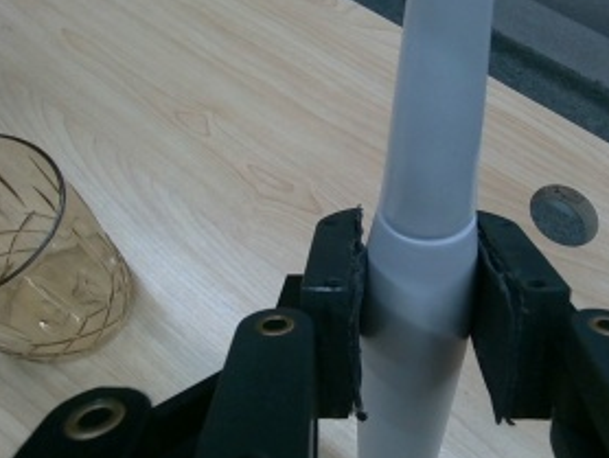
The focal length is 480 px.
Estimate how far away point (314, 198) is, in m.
0.316
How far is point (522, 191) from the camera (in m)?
0.338
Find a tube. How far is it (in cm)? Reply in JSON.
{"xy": [439, 121], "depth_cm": 7.5}
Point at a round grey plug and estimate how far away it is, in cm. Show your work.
Position in the image: (564, 215)
Opposite edges: (538, 190), (588, 240)
Apparent span = √((588 − 538)² + (240 − 190)²) = 71 px
Actual span ≈ 4.8 cm
Depth = focal length × actual span ÷ apparent span = 480 × 4.8 ÷ 71 = 32.5 cm
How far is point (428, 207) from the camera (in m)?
0.081
